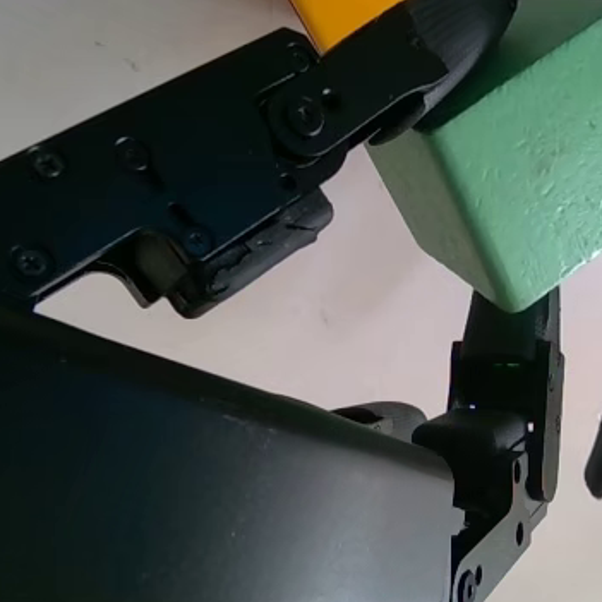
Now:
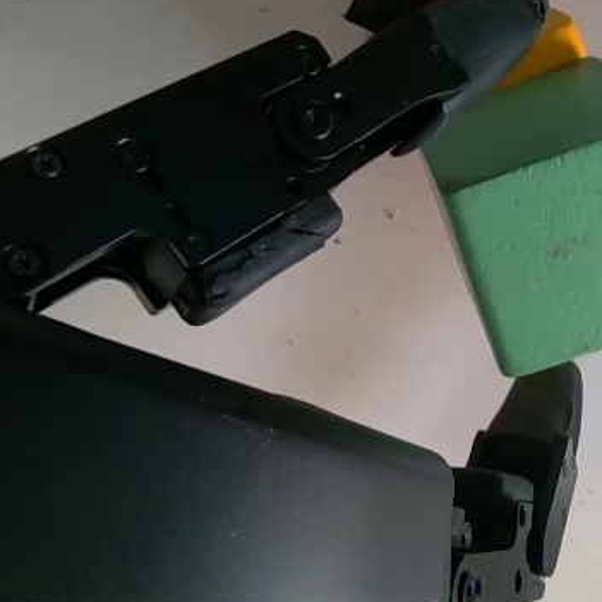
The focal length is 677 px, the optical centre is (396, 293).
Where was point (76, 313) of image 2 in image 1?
out of view
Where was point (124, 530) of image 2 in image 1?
on the gripper
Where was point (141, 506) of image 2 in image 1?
on the gripper
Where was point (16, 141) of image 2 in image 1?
out of view
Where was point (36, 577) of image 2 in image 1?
on the gripper
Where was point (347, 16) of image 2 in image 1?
out of view
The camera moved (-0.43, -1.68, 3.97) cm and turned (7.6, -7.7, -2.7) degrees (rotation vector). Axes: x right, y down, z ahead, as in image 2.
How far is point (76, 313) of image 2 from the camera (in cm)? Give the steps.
Match in image 1: out of view, so can't triangulate
Estimated depth ≈ 29.0 cm
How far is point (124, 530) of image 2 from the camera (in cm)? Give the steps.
Match in image 1: it moves with the camera, so can't triangulate
Estimated depth ≈ 5.8 cm
